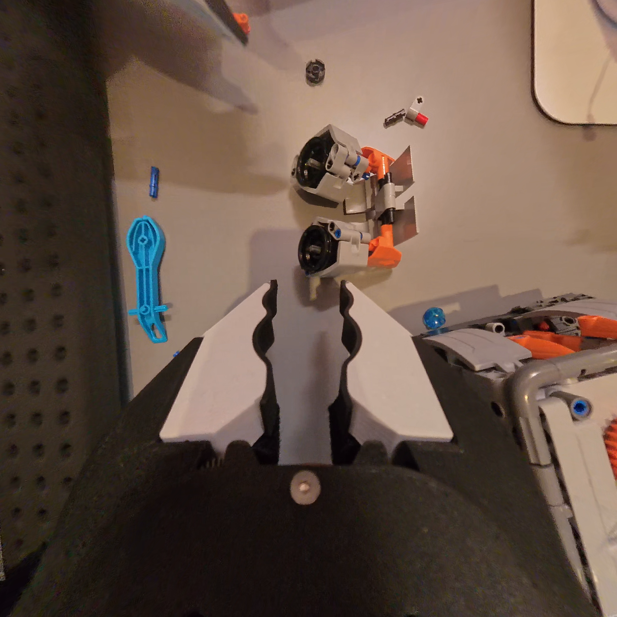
How far does the surface at column 460, row 195 lie from the point of view of this shot?
=> approx. 0.207 metres
How far from the camera would you say the surface at column 463, row 309 is?
=> approx. 0.204 metres
Would the surface at column 287, row 70 be more than 0.09 metres from the camera in this shot?
=> yes
Tell me how far into the scene the surface at column 86, row 326 sits, measured from the camera.
=> approx. 0.185 metres
Estimate how far the surface at column 86, row 326 lies from the surface at column 414, row 328 in the physical scene.
=> approx. 0.243 metres
